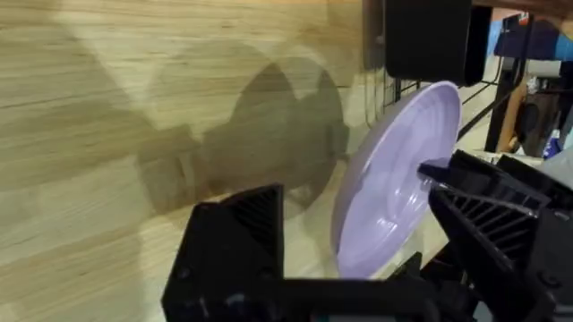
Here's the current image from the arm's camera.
the spot at pixel (64, 190) depth (from camera): 21 cm
farther from viewpoint the spot at pixel (123, 63) vs the spot at pixel (169, 259): the spot at pixel (169, 259)
camera proximity the spot at pixel (432, 54) vs the spot at pixel (49, 238): the spot at pixel (49, 238)
the spot at pixel (81, 238) camera range: 23 cm
direct distance the spot at pixel (320, 156)–the spot at pixel (64, 190): 27 cm
camera range to the spot at pixel (320, 156): 40 cm
